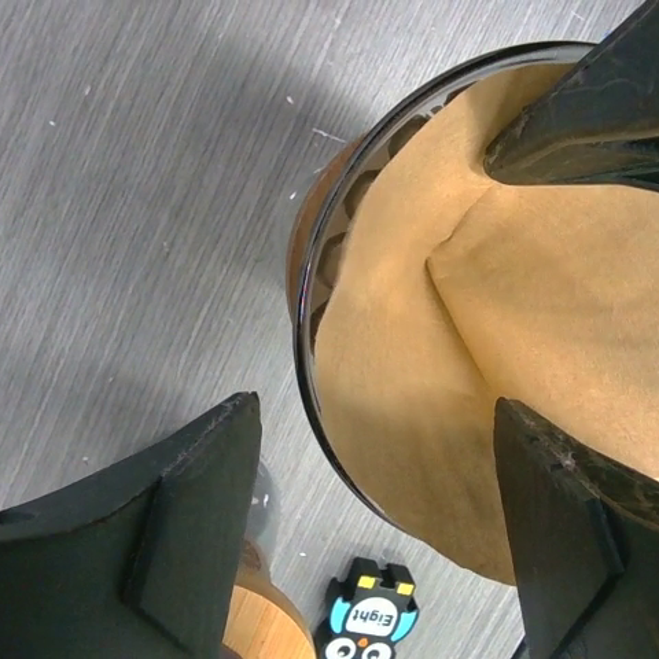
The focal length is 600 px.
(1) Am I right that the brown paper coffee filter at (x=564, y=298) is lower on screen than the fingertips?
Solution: Nope
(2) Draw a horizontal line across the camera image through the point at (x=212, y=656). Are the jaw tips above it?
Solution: Yep
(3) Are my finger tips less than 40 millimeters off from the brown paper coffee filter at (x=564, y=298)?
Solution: Nope
